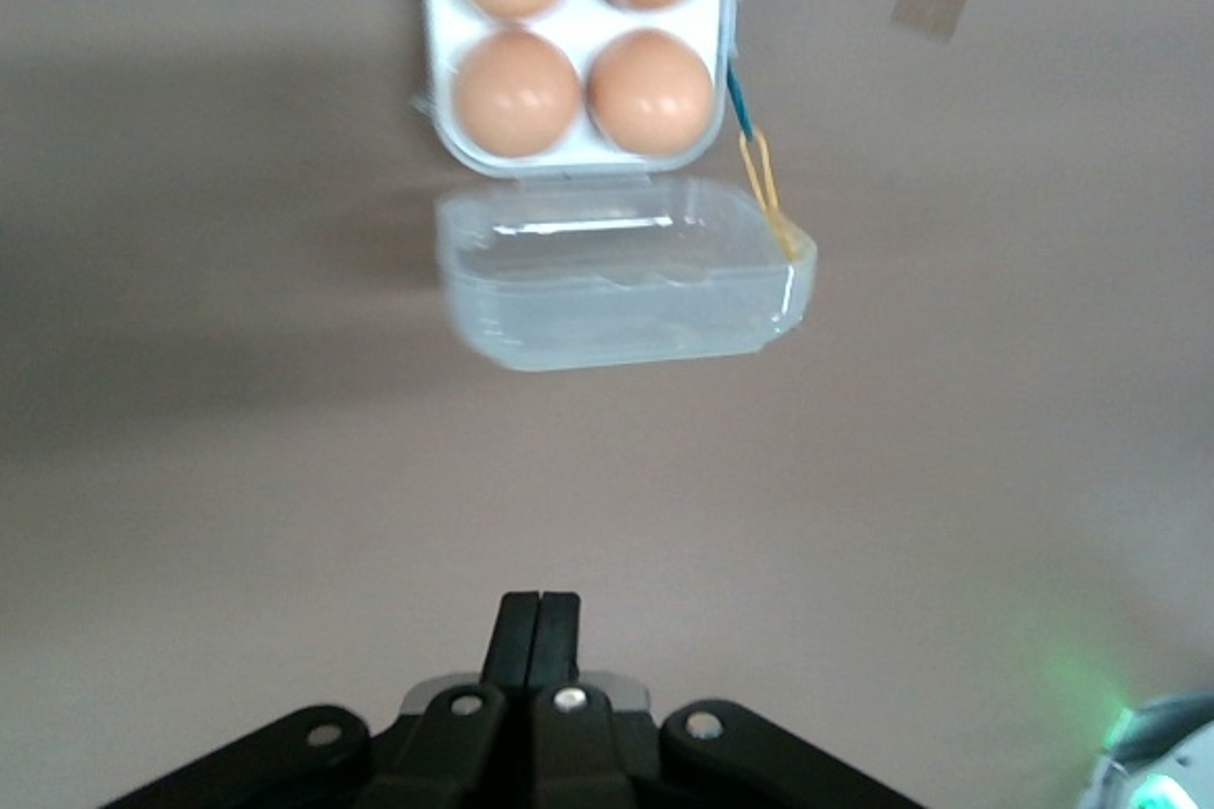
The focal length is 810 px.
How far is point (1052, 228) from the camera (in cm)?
38.2
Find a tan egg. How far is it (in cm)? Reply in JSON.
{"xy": [652, 95], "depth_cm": 26.0}
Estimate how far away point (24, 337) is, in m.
0.31
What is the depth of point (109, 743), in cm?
41.4
